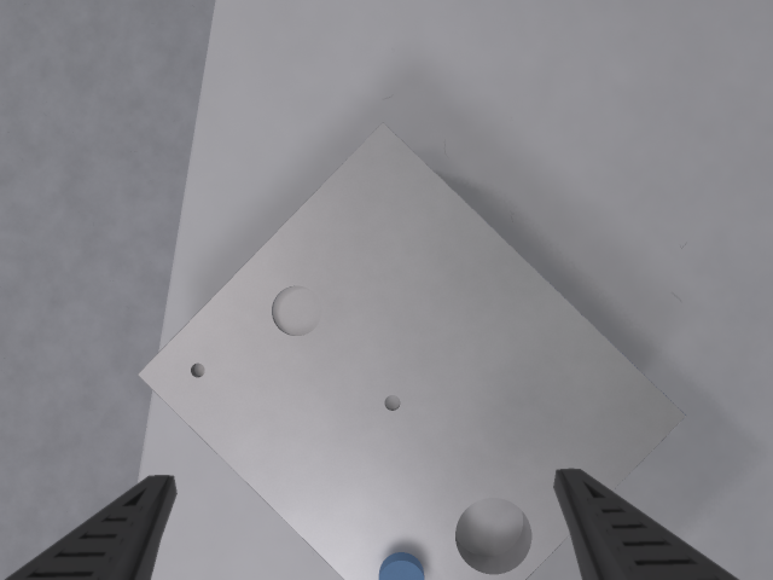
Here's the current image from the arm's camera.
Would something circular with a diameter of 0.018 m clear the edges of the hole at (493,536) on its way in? yes
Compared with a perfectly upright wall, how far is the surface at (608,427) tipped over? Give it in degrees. 90
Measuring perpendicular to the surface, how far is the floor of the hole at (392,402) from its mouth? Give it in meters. 0.005
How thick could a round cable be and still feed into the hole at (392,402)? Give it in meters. 0.008
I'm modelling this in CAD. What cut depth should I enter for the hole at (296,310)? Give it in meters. 0.003
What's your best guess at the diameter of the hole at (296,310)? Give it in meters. 0.025
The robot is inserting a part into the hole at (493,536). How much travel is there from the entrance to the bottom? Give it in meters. 0.022
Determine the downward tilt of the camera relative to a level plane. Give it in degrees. 89
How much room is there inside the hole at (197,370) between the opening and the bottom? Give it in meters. 0.006
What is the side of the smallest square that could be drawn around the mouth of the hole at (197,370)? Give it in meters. 0.007
